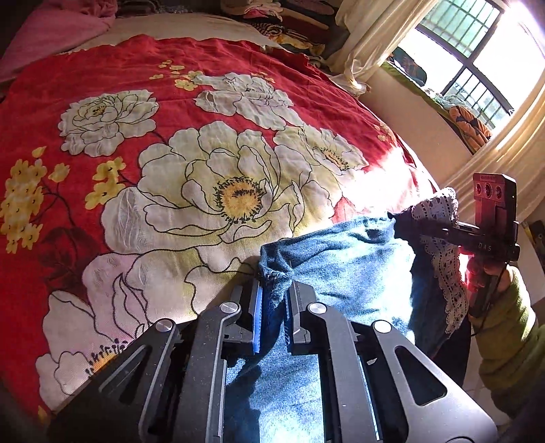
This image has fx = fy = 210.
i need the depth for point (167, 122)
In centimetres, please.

16.3

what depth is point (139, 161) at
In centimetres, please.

13.3

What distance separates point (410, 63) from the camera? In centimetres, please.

123.6

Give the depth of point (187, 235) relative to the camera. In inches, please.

4.8

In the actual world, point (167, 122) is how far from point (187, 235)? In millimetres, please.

116

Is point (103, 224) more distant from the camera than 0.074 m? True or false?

True.

